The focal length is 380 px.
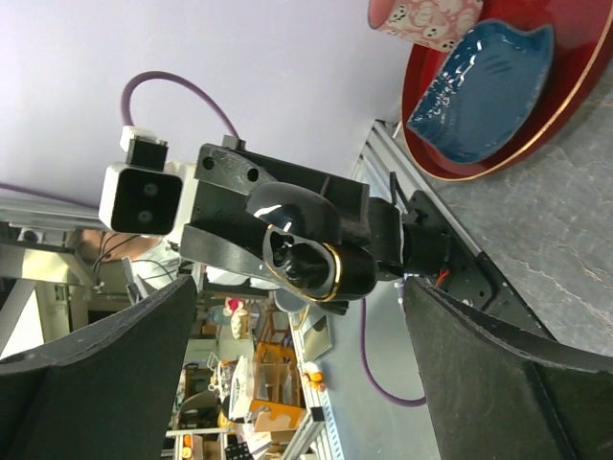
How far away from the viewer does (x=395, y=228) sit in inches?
16.11

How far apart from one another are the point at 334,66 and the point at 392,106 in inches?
5.32

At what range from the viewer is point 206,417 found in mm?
3728

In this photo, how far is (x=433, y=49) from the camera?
0.54m

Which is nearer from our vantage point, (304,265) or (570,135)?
(304,265)

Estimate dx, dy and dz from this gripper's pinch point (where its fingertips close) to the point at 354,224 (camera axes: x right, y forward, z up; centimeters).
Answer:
(2.2, 0.4, 2.3)

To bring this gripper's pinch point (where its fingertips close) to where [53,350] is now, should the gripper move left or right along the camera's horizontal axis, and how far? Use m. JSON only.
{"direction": "left", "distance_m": 0.051}

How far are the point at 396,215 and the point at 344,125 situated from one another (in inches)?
12.94

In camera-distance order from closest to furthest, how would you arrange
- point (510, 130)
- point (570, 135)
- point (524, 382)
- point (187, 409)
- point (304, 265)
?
point (524, 382) → point (304, 265) → point (570, 135) → point (510, 130) → point (187, 409)

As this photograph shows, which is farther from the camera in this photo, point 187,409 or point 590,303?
point 187,409

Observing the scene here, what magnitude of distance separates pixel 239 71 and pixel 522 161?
43.2 centimetres

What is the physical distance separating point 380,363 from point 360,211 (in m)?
0.45

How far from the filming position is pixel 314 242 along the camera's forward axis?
13.7cm

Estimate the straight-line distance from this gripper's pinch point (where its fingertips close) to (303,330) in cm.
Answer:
80.1

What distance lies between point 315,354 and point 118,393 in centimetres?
76.8

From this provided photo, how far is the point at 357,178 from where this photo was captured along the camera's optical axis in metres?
0.74

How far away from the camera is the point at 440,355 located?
0.11 meters

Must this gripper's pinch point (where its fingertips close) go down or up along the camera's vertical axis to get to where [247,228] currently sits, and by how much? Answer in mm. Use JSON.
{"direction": "up", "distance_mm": 22}

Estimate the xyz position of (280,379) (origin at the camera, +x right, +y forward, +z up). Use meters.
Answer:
(-0.169, 2.579, -1.024)

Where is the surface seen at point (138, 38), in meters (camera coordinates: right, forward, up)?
(-0.242, 0.539, 0.279)

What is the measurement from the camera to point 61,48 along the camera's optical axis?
528 mm

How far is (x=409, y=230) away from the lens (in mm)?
449

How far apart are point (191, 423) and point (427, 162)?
12.916ft

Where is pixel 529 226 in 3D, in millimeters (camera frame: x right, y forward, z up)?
(224, 371, 4)

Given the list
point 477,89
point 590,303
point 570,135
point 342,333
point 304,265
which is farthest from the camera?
point 342,333

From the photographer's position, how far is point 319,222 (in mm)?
126
